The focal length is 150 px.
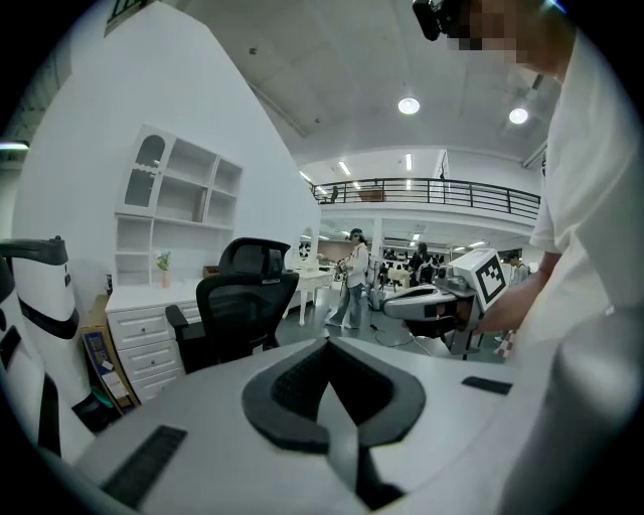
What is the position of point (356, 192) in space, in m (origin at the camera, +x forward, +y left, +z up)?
(5.083, -1.155, 2.306)

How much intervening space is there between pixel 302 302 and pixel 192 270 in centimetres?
151.1

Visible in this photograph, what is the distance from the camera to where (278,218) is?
6.812ft

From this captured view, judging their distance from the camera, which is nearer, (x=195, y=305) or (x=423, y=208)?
(x=195, y=305)

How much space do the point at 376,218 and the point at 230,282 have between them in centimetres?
455.1

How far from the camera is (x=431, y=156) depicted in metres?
4.729

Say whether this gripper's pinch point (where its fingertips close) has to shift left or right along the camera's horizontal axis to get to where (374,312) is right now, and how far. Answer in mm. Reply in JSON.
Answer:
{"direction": "right", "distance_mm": 1102}

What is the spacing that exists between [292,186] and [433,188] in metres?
4.352

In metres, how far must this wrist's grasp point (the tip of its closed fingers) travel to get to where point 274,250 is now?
0.543

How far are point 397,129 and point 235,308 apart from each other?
6296 mm

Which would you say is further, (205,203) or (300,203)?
(300,203)

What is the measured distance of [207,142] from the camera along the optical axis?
0.978m

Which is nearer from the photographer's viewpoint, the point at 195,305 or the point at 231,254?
the point at 231,254

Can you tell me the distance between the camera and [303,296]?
7.295 ft

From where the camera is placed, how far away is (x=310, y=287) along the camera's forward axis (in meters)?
2.338

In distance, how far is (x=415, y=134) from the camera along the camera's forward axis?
147.85 inches

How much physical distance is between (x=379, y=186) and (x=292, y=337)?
4.992m

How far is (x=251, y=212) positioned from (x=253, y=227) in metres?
0.177

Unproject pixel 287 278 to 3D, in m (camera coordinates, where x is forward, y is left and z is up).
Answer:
(0.743, 0.184, -0.104)

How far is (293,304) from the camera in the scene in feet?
8.725

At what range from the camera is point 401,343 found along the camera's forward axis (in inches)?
73.64

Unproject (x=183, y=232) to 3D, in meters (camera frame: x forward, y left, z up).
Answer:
(1.055, 1.247, 0.219)

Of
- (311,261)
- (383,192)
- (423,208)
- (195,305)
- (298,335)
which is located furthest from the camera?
(383,192)

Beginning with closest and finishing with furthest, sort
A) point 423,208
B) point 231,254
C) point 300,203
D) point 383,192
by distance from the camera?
point 231,254 < point 300,203 < point 423,208 < point 383,192

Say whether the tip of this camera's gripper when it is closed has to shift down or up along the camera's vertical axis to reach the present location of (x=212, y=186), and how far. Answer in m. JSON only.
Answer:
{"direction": "up", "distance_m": 0.670}

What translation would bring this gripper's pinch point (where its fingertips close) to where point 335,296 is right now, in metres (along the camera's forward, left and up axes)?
(4.069, -0.313, -1.041)

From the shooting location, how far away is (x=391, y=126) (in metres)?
3.888
